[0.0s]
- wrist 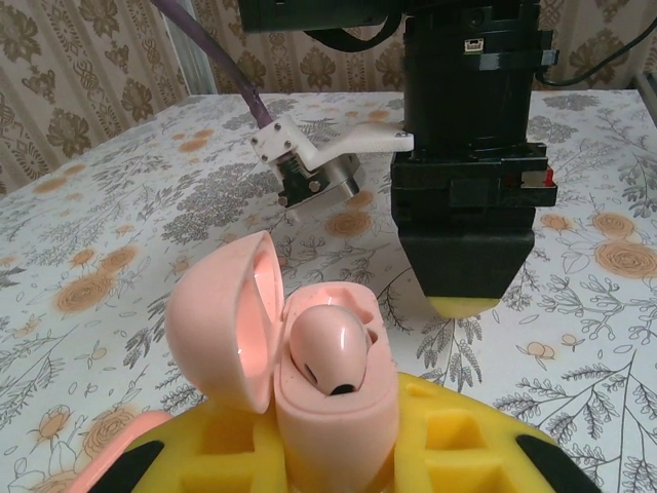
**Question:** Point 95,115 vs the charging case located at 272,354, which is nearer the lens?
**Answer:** charging case located at 272,354

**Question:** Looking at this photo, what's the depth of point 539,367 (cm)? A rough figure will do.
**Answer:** 21

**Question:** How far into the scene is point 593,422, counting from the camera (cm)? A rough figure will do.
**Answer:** 19

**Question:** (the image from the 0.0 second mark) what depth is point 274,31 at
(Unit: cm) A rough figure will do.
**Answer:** 15

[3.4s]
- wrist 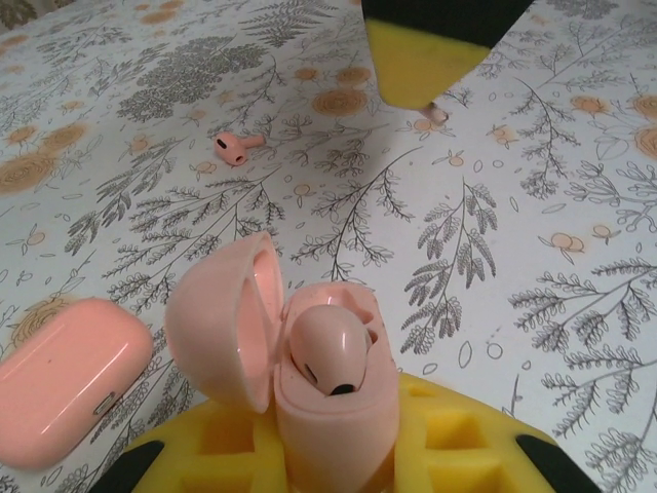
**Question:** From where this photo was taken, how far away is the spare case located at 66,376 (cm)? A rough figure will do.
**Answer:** 14

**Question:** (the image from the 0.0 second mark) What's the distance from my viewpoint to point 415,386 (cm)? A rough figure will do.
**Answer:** 8

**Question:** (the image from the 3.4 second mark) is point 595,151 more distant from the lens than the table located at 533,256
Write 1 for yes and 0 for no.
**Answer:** 1

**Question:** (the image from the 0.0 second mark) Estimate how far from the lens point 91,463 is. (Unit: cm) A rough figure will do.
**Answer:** 18

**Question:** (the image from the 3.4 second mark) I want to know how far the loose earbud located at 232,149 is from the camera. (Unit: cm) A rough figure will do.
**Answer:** 24

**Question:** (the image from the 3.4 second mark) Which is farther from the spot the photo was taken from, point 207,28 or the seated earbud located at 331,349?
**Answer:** point 207,28

